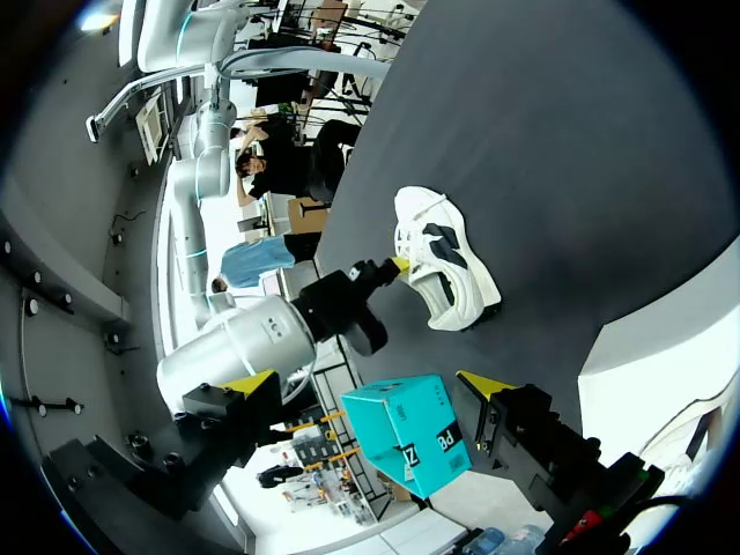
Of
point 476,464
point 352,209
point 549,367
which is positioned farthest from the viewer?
point 352,209

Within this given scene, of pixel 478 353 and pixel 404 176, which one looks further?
pixel 404 176

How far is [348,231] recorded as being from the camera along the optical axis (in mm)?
824

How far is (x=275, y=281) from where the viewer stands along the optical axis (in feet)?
10.540

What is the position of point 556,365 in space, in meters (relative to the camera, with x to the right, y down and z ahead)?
(0.282, 0.124, 0.269)

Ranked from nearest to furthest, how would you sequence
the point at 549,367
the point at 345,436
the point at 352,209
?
1. the point at 549,367
2. the point at 352,209
3. the point at 345,436

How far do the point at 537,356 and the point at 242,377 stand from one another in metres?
0.403

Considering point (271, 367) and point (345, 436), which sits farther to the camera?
point (345, 436)

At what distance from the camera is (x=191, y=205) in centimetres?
49.4

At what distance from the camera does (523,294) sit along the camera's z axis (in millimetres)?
316

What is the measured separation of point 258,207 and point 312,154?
267.0 cm

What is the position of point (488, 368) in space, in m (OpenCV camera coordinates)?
(0.225, 0.159, 0.397)

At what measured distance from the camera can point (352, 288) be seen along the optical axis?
305mm

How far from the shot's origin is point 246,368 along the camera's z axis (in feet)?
0.705

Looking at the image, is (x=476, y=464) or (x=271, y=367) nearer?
(x=271, y=367)

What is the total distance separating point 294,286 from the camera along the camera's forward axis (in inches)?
136.09

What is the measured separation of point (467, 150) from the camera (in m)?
0.342

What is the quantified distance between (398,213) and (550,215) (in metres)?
0.290

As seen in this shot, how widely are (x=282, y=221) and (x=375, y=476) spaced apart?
410.7cm

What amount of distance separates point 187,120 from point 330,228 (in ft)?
16.691

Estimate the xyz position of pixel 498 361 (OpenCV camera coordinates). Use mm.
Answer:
(233, 139, 373)

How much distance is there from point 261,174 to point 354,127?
0.943 meters

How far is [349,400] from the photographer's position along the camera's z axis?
81.0 cm
